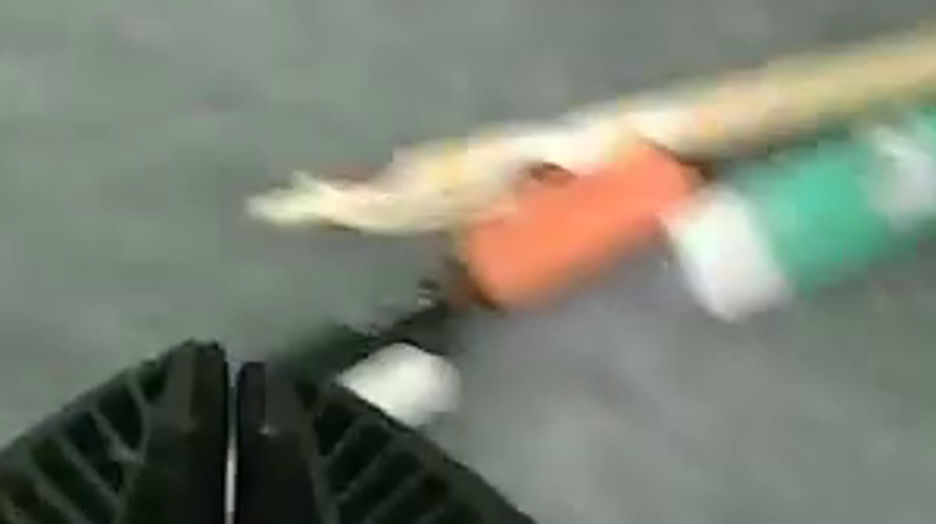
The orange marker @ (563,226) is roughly 0.02 m across.
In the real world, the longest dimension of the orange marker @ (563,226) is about 0.04 m.
